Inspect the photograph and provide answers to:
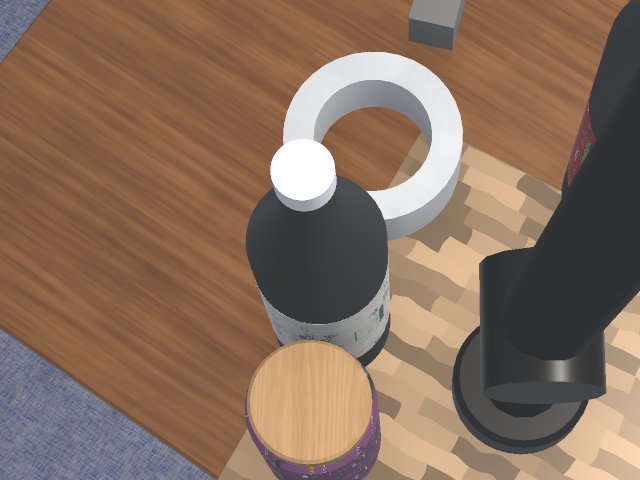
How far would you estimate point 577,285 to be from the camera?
64.0 centimetres

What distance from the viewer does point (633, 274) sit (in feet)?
1.994

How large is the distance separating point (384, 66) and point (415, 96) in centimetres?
2.9

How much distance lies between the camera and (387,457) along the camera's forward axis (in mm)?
964

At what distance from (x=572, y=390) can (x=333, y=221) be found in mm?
157

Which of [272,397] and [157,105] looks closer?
[272,397]

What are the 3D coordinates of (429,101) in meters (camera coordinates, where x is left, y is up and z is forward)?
(-0.071, 0.089, 0.979)

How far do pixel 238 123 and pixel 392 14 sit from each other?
132mm

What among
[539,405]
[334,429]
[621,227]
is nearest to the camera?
[621,227]

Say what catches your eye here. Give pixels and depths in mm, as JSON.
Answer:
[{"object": "bottle", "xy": [320, 254], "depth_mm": 767}]

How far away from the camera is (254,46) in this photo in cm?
105.0

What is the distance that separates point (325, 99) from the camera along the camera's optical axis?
98.3 centimetres

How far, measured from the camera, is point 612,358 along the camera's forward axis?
0.974 meters

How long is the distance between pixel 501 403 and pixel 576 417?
0.053m

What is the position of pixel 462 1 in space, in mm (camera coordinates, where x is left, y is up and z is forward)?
(-96, 161, 1025)

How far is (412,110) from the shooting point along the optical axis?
100.9cm

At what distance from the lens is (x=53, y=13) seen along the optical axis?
106.5cm
